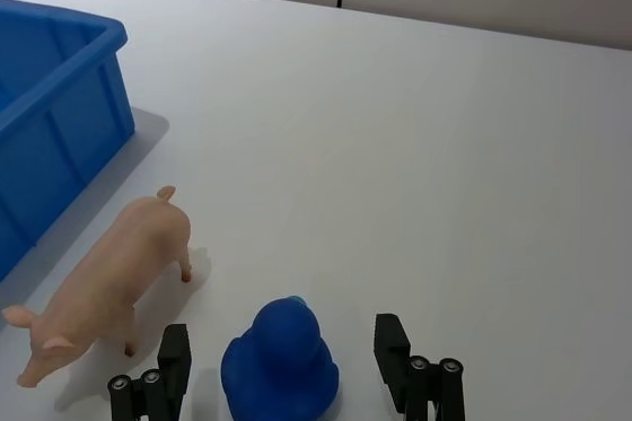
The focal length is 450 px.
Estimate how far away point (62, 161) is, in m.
0.241
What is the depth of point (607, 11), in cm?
35.7
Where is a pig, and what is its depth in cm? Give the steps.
Location: (114, 281)
Edges: (22, 371), (190, 229)
Apparent size = sqrt((190 - 22)^2 + (371 - 229)^2) = 220 px
True size: about 8.6 cm
Depth = focal length * true size / apparent size = 450 * 8.6 / 220 = 17.6 cm
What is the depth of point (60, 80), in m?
0.219
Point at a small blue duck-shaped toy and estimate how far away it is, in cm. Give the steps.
Location: (281, 361)
Edges: (221, 383), (329, 350)
Apparent size = sqrt((329 - 221)^2 + (383 - 350)^2) = 113 px
True size: about 4.4 cm
Depth = focal length * true size / apparent size = 450 * 4.4 / 113 = 17.5 cm
